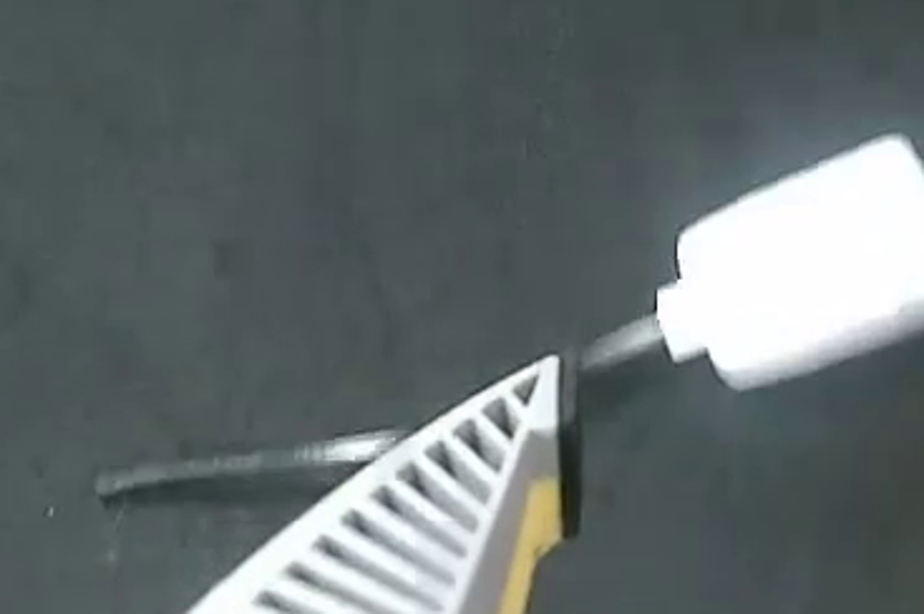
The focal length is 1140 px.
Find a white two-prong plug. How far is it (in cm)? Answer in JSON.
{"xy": [822, 262], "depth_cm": 20.8}
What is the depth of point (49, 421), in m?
0.246
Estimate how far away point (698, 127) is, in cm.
24.5
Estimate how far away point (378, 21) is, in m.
0.273
